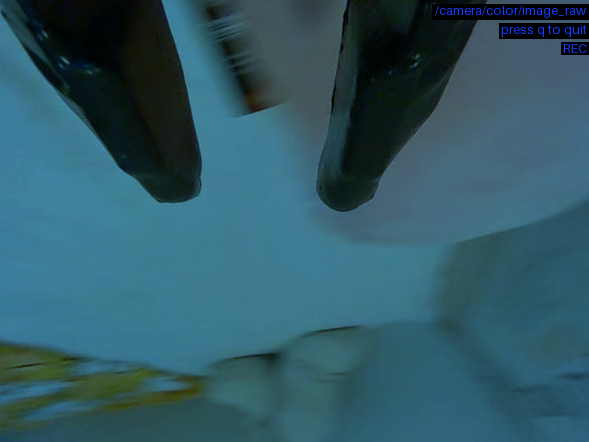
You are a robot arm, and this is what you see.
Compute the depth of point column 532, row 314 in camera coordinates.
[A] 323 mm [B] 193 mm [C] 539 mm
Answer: [C]
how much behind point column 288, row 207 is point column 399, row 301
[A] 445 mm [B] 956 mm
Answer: [A]
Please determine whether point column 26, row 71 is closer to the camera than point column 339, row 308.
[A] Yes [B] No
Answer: [A]
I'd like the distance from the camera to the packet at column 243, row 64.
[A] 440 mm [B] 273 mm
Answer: [B]
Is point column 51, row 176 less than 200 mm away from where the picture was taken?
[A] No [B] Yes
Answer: [A]
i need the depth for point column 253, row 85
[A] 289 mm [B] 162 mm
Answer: [A]
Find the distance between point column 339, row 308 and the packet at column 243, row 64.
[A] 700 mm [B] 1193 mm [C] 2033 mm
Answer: [A]
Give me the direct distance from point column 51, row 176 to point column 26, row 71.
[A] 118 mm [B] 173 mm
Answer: [A]
